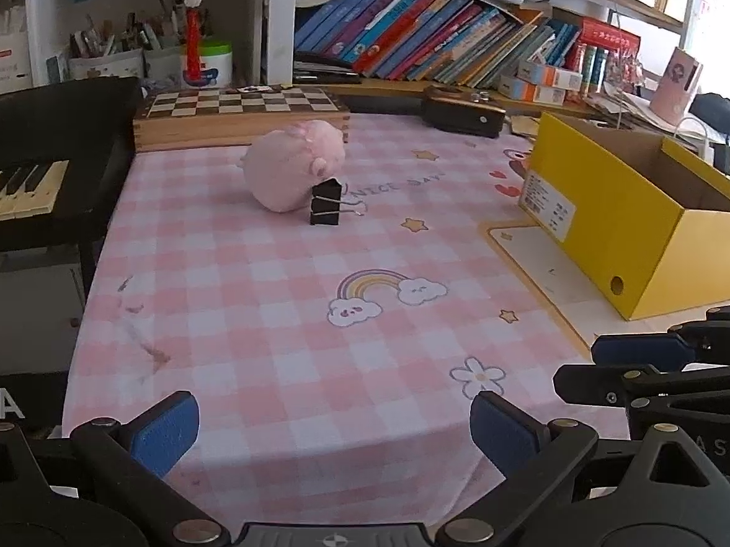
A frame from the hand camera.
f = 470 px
Which sits closer to the camera, the pink checked tablecloth or the black binder clip, in this frame? Answer: The pink checked tablecloth.
Can you measure the pink plush pig located at <295, 172> to the black case located at <464, 112>? Answer: About 0.420 m.
In this picture, how far from the camera is the open yellow cardboard box located at <634, 208>? Answer: About 0.339 m.
how wide the pink plush pig is? Answer: About 0.071 m.
distance from the black binder clip located at <325, 203> to the wooden chessboard box located at <237, 112>? Answer: About 0.234 m.
